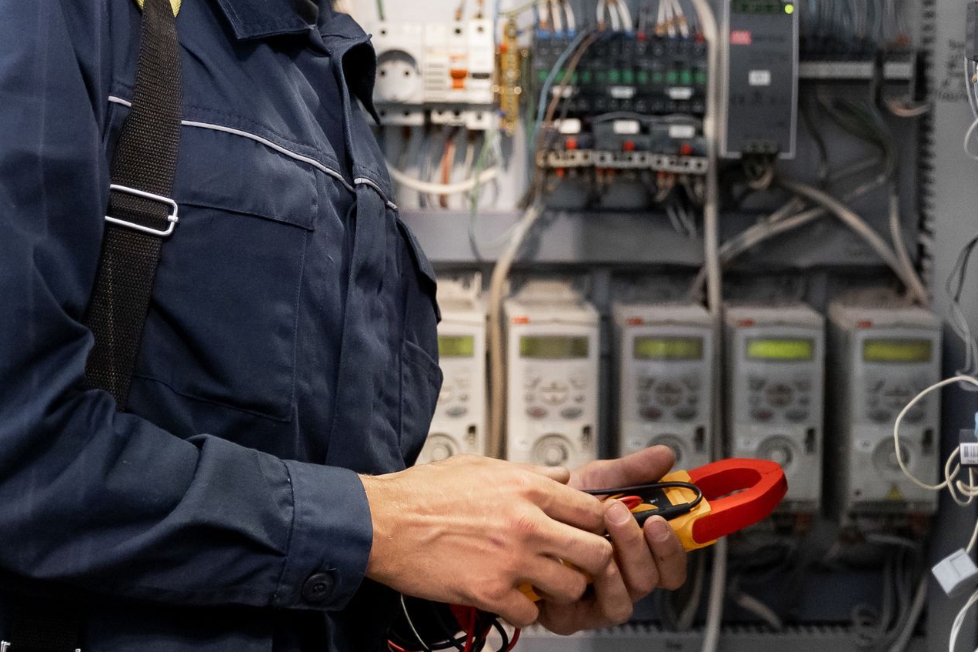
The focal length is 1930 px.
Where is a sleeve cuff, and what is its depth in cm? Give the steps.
Position in the image: (325, 539)
Endpoints: (318, 610), (332, 468)
Span in the image = √((332 - 318)² + (610 - 468)²) = 143 px
Real span ≈ 8.1 cm
Distance from the camera = focal length × real span / span in the image = 1930 × 8.1 / 143 = 109.3 cm
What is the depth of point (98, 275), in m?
1.096
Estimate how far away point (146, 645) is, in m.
1.117
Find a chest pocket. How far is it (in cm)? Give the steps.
Position in the image: (233, 277)
Endpoints: (221, 422), (242, 135)
Span in the image = √((242 - 221)² + (422 - 135)²) = 288 px
Real span ≈ 16.8 cm
Distance from the camera = focal length × real span / span in the image = 1930 × 16.8 / 288 = 112.6 cm
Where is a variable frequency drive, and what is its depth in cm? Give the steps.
Position in the image: (667, 379)
Endpoints: (660, 304), (678, 468)
Span in the image = √((678 - 660)² + (468 - 304)²) = 165 px
Real span ≈ 17.7 cm
Distance from the camera = focal length × real span / span in the image = 1930 × 17.7 / 165 = 207.0 cm
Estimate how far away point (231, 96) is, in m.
1.147
